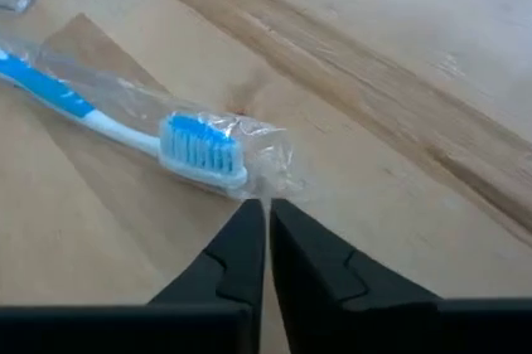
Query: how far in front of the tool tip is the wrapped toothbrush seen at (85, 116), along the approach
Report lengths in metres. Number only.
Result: 0.050
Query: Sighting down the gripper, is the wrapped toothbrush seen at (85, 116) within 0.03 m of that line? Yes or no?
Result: no
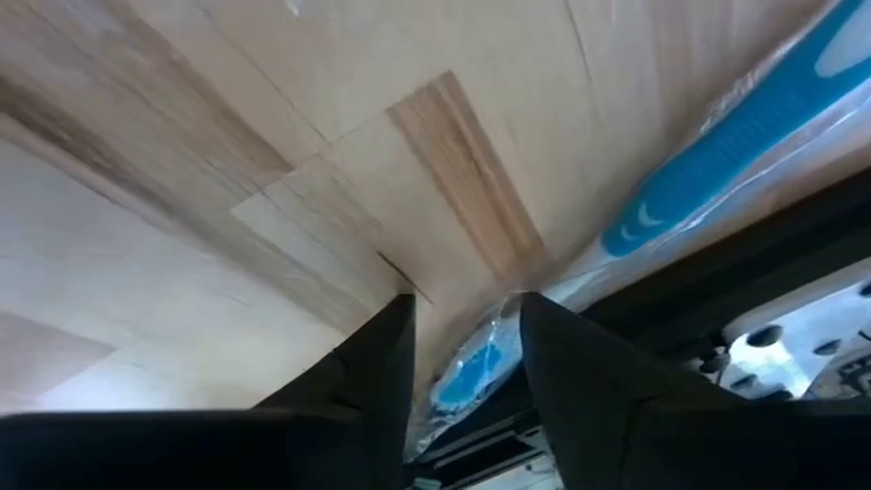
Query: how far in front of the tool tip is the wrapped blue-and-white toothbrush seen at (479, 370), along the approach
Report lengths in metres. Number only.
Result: 0.011
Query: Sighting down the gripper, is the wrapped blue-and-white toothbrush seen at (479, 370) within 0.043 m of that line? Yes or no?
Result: yes
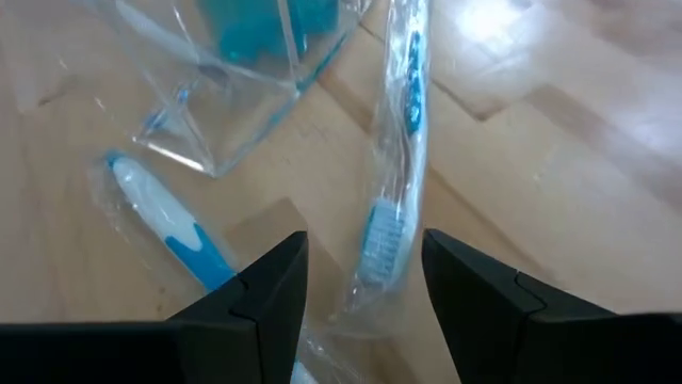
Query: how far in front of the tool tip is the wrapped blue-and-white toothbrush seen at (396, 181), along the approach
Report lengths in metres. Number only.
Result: 0.036
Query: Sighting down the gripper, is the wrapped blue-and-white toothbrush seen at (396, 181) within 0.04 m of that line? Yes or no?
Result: yes
